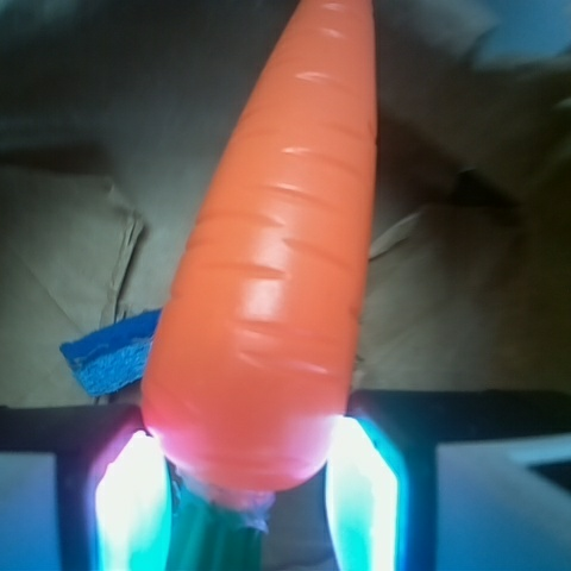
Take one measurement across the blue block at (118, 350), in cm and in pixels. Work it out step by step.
Actual size ≈ 2.3 cm
Edge pixels: (109, 326), (132, 383)
Apparent size = sqrt((132 - 109)^2 + (383 - 326)^2) = 61 px
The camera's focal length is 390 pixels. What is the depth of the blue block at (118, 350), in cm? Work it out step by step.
Depth = focal length * actual size / apparent size = 390 * 2.3 / 61 = 14.7 cm
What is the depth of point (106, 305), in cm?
17.1
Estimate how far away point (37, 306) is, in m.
0.170
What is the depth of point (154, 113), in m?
0.162
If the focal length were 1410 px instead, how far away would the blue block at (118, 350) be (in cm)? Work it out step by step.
Depth = focal length * actual size / apparent size = 1410 * 2.3 / 61 = 53.2 cm
